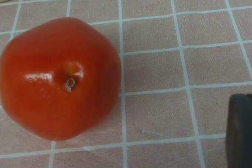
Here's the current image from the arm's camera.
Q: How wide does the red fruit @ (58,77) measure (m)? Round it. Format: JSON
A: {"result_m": 0.08}
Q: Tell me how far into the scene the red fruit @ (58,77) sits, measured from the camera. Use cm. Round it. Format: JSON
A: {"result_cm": 22}
